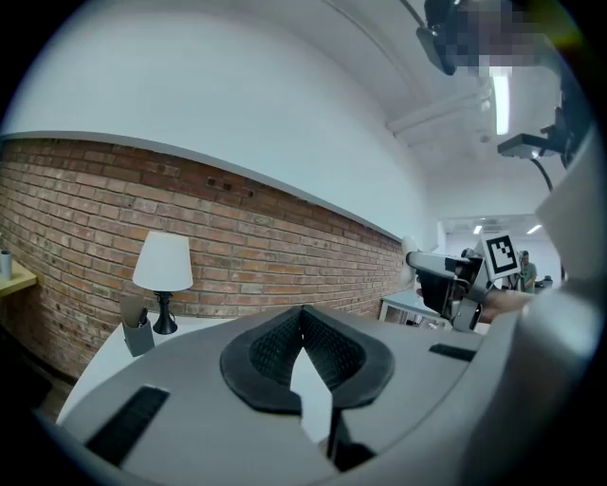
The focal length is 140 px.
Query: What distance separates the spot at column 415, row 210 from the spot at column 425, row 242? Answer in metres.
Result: Roughly 0.876 metres.
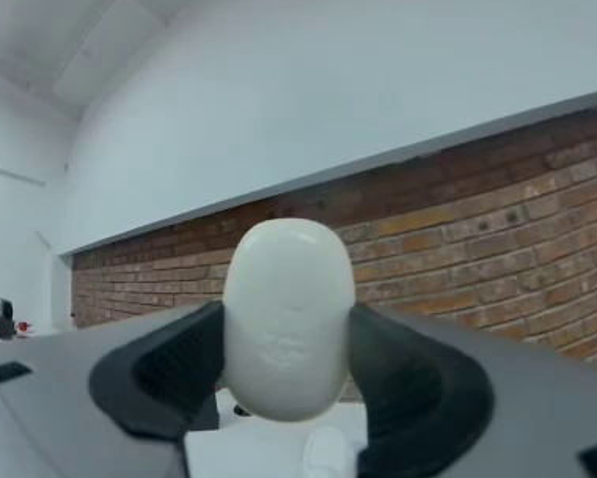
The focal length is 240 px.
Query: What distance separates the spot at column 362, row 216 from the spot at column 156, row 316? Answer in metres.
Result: Roughly 0.671 metres.
